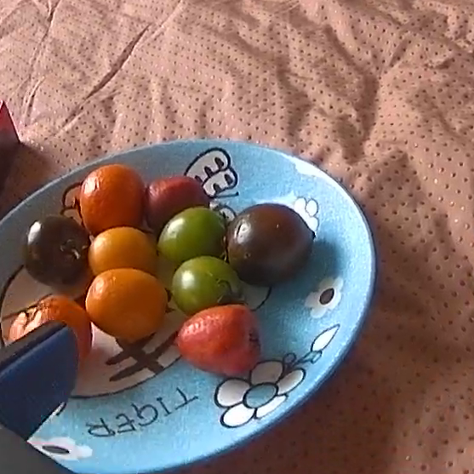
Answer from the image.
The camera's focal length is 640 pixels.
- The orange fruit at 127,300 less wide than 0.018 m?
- Nope.
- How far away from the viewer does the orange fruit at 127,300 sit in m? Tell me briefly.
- I'd estimate 0.266 m.
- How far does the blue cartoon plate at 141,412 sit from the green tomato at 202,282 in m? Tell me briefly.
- approx 0.062 m
